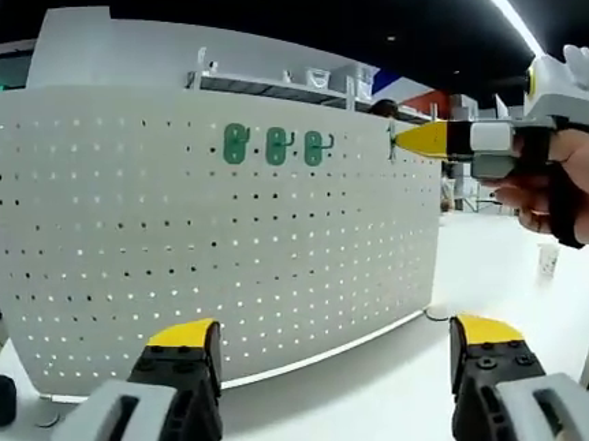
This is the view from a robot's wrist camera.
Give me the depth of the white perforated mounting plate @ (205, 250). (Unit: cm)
The white perforated mounting plate @ (205, 250) sits 31.0cm from the camera.
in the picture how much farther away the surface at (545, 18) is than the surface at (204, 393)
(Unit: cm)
Relative to the surface at (204, 393), the surface at (545, 18) is further back by 159.1cm.
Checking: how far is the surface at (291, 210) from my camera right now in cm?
The surface at (291, 210) appears at a camera distance of 35.5cm.
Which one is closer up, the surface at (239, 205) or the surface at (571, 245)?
Of the surface at (239, 205) and the surface at (571, 245), nearest the camera position is the surface at (571, 245).
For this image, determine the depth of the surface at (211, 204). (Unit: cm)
The surface at (211, 204) appears at a camera distance of 30.6cm.
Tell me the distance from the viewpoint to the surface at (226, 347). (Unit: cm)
In this image, the depth of the surface at (226, 347) is roughly 33.8cm.
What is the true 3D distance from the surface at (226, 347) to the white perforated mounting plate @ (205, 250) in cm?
The straight-line distance between the surface at (226, 347) and the white perforated mounting plate @ (205, 250) is 13.1cm.
